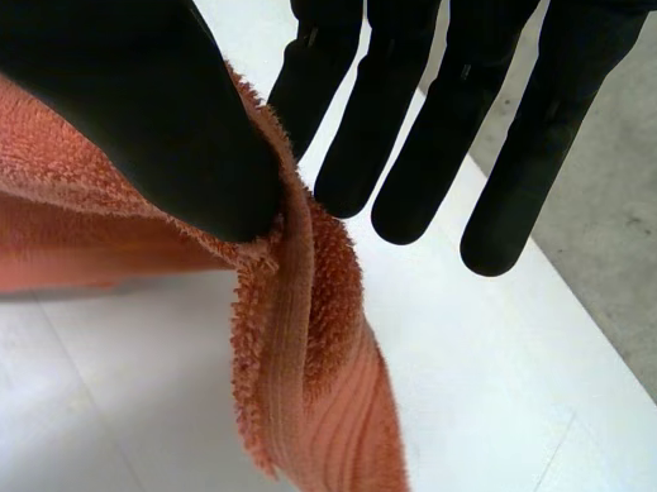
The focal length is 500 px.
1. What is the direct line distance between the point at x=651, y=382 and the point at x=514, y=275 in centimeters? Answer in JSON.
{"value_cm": 22.9}
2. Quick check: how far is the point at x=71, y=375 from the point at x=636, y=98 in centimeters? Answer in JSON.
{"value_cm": 57.2}
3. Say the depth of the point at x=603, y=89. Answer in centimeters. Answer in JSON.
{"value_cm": 53.8}
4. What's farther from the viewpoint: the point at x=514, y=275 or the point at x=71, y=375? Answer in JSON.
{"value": "point at x=514, y=275"}
